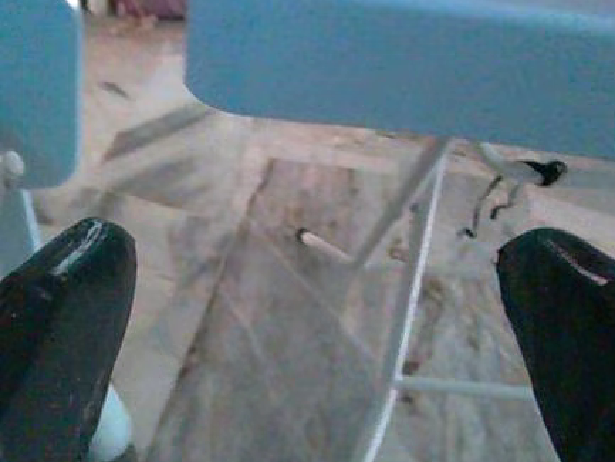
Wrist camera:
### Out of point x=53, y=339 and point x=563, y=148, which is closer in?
Point x=53, y=339.

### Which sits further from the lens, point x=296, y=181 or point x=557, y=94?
Point x=296, y=181.

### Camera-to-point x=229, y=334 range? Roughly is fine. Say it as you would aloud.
Nine hundred thirty-seven millimetres.

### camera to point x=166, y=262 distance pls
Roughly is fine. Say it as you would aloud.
One thousand twenty-six millimetres.

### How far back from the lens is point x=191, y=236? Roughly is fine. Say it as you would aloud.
One thousand seventy-nine millimetres.

